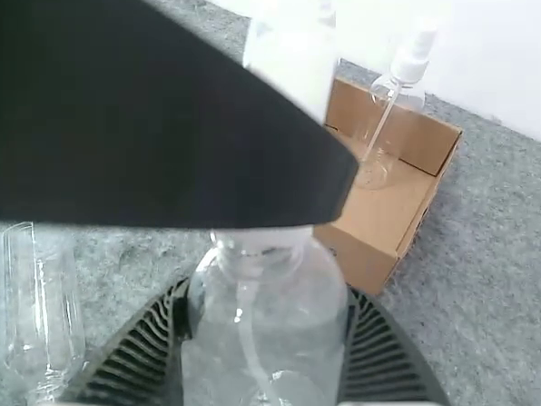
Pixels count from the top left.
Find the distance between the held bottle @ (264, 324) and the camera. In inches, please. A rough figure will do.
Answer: ~4 in.
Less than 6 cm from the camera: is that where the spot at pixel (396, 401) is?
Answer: No.
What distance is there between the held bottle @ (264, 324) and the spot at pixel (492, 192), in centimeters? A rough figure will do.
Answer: ~32 cm.
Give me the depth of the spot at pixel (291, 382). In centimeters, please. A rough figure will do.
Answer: ~11 cm.
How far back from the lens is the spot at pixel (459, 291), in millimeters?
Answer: ~296 mm.
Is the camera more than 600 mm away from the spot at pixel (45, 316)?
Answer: No.
